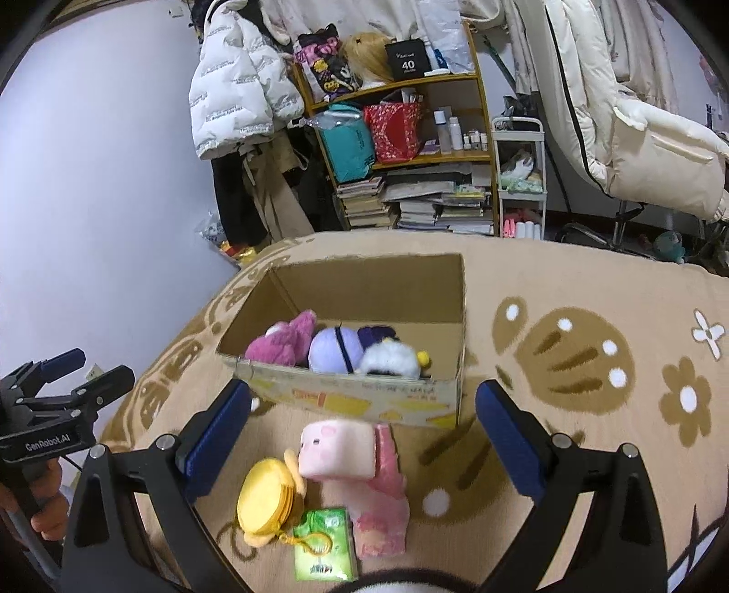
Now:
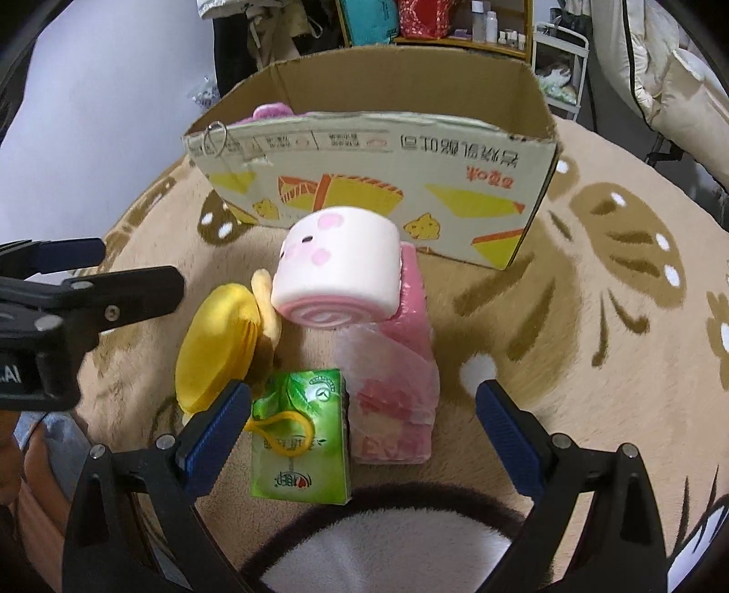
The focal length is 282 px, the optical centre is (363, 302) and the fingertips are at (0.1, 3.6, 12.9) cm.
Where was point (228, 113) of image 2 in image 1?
[244, 326]
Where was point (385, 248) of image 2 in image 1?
[363, 445]
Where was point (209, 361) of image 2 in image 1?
[265, 508]
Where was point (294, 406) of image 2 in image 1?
[319, 529]
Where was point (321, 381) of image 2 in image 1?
[334, 515]
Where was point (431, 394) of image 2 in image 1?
[402, 518]
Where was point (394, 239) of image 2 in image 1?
[370, 435]
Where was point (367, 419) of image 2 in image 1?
[364, 534]
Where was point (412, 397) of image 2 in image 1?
[389, 521]
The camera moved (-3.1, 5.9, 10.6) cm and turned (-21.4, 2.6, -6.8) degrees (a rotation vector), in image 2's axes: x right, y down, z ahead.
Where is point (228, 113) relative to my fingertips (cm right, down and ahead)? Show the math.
Same point in image 1: (244, 326)
Lens distortion: too large to triangulate
Depth ≈ 18.5 cm
Right of the camera ≈ -11.9 cm
Down from the camera ≈ -16.6 cm
From the fingertips = (right, down, depth) - fingertips = (-11.9, -16.6, 18.5) - (0.1, 3.6, 12.9) = (-12.0, -20.2, 5.6) cm
Between the fingers? no
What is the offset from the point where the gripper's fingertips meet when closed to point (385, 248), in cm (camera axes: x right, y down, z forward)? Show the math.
Same point in image 1: (363, 445)
Lens distortion: too large to triangulate
Depth ≈ 14.2 cm
Right of the camera = (x - centre x) * depth / focal length = (385 - 363) * 14.2 / 282 = 1.1 cm
Down from the camera = (y - centre y) * depth / focal length = (248 - 302) * 14.2 / 282 = -2.7 cm
From the fingertips = (right, down, depth) - fingertips = (1.1, -2.7, 14.2) - (0.1, 3.6, 12.9) = (1.0, -6.3, 1.3) cm
Between the fingers? no
